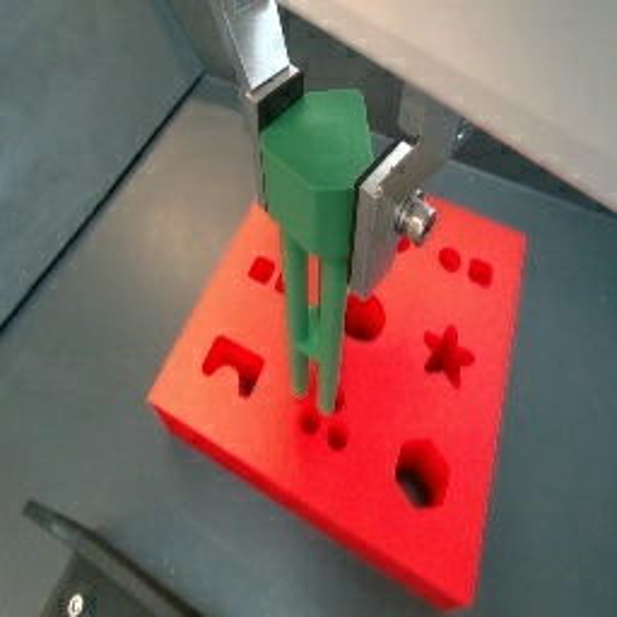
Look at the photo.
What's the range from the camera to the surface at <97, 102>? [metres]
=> The surface at <97, 102> sits about 0.420 m away.
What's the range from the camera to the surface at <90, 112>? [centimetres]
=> Maybe 41.3 cm.
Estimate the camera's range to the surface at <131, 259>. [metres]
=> The surface at <131, 259> sits about 0.380 m away.
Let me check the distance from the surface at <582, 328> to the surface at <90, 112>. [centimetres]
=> Close to 52.5 cm.
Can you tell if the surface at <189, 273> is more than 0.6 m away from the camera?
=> No.
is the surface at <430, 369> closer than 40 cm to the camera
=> Yes.
